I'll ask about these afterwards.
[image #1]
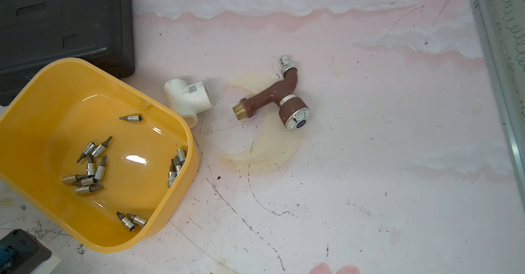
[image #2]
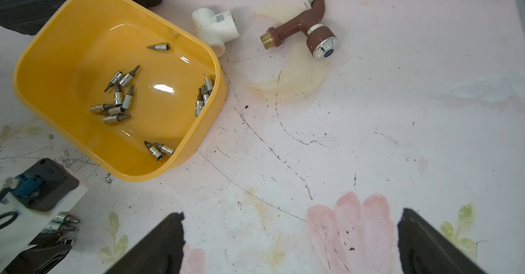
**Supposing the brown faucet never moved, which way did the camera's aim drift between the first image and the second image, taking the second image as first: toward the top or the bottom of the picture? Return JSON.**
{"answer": "the top"}

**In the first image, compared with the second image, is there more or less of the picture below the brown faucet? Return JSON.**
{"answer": "less"}

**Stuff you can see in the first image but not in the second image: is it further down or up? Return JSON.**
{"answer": "up"}

